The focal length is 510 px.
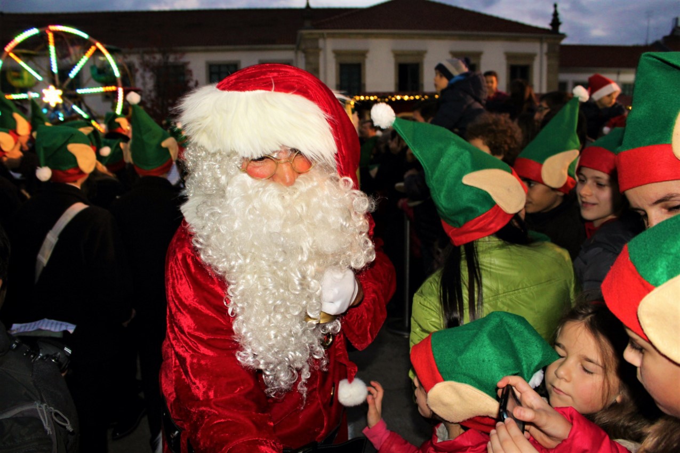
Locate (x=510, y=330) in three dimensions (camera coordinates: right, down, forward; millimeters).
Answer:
(521, 317, 1560)

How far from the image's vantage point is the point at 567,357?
5.80ft

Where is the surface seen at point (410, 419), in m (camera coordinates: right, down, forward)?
(0.52, 1.43, 3.78)

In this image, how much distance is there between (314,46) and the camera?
1201 inches

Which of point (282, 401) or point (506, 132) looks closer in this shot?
point (282, 401)

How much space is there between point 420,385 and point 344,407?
48 centimetres

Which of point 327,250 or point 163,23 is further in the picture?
point 163,23

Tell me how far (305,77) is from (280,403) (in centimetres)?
114

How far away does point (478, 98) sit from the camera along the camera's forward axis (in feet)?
17.0

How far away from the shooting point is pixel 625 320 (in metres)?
1.04

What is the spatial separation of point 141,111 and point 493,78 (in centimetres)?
562

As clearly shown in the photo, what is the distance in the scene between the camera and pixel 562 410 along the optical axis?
4.55 feet

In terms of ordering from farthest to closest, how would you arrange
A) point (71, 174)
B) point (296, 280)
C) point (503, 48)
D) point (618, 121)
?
point (503, 48) → point (618, 121) → point (71, 174) → point (296, 280)

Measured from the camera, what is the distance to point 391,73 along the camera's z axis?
32.2 metres

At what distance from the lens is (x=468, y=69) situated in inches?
226

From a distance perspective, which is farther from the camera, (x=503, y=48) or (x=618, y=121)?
(x=503, y=48)

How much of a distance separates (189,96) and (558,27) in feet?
122

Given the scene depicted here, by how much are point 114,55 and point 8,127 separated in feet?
74.9

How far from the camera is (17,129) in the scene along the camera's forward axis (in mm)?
6602

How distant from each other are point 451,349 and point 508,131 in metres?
2.46

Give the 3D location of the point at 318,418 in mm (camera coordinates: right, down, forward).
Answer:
(-81, 713, 1896)

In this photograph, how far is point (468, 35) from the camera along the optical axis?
32.5 metres

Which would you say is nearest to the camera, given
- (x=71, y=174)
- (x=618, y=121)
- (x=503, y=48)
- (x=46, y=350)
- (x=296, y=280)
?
(x=296, y=280)
